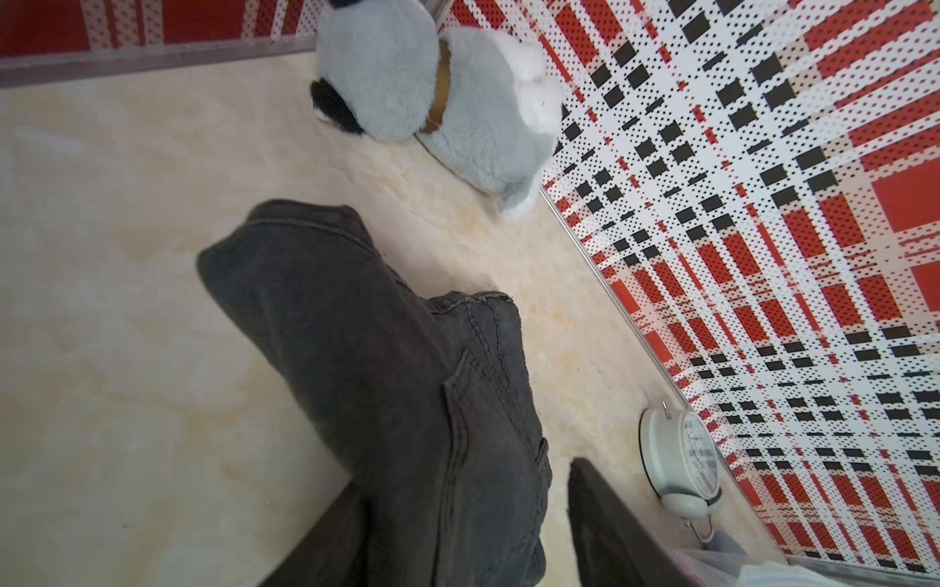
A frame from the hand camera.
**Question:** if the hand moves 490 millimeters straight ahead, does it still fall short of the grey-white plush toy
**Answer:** Nope

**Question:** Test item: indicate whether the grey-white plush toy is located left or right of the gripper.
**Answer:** left

